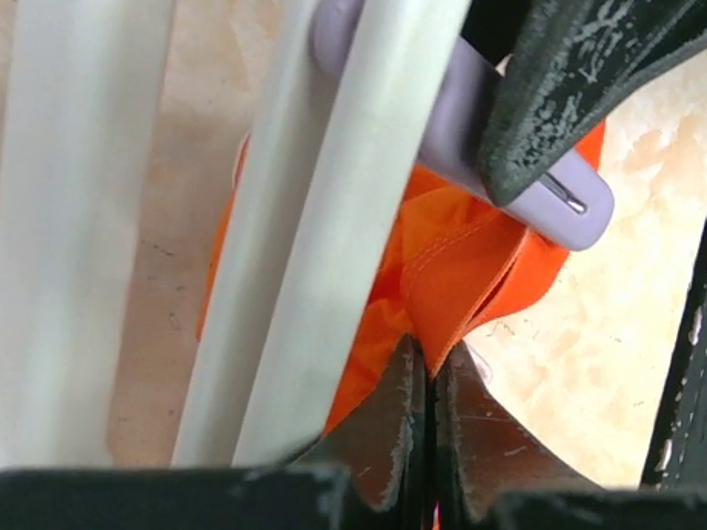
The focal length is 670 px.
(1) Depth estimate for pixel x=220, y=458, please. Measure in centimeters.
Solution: Roughly 10.3 centimeters.
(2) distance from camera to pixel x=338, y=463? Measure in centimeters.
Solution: Estimated at 8.1 centimeters.
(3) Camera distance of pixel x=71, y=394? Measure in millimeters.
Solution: 127 millimeters from the camera.
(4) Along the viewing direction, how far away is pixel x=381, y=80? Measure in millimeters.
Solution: Somewhere near 72 millimeters.
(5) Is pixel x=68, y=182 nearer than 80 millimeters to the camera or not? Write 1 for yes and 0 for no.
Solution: 0
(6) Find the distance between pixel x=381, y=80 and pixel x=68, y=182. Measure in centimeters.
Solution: ~6.2 centimeters
